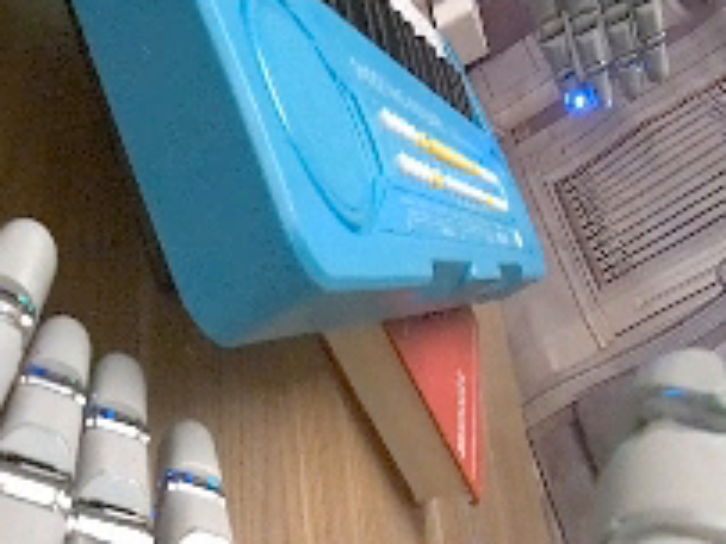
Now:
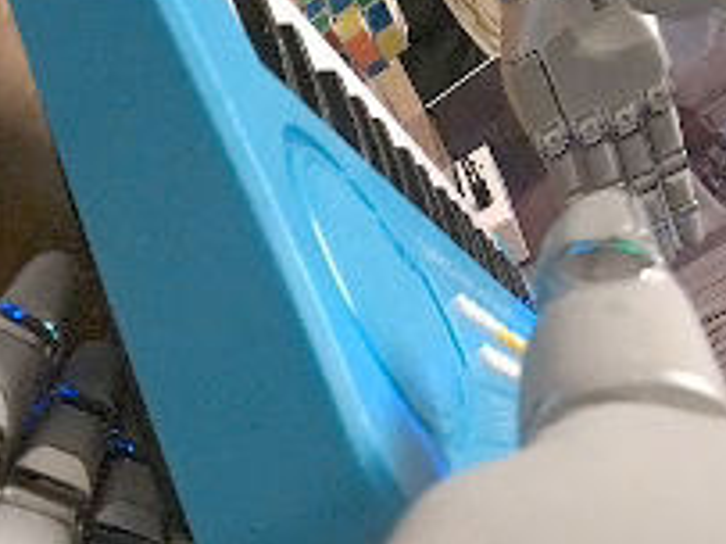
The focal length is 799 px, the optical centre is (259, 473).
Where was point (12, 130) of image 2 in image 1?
out of view
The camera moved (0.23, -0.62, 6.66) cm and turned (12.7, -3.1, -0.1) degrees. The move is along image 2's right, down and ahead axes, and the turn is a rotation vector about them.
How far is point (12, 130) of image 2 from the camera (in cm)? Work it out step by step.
Same point in image 1: out of view, so can't triangulate
Depth ≈ 21.3 cm
